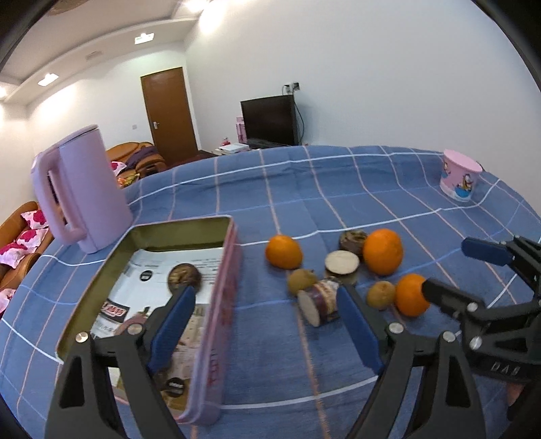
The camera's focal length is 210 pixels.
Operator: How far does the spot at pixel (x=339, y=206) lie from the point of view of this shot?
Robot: The spot at pixel (x=339, y=206) sits 0.304 meters from the camera.
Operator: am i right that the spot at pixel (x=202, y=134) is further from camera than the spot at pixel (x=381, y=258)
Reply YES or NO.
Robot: YES
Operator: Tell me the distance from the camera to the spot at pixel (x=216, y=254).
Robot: The spot at pixel (x=216, y=254) has a depth from the camera of 0.240 meters.
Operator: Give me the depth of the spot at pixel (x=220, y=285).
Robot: The spot at pixel (x=220, y=285) has a depth from the camera of 0.156 meters.
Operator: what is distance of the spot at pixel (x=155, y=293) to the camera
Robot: The distance from the camera to the spot at pixel (x=155, y=293) is 0.198 meters.
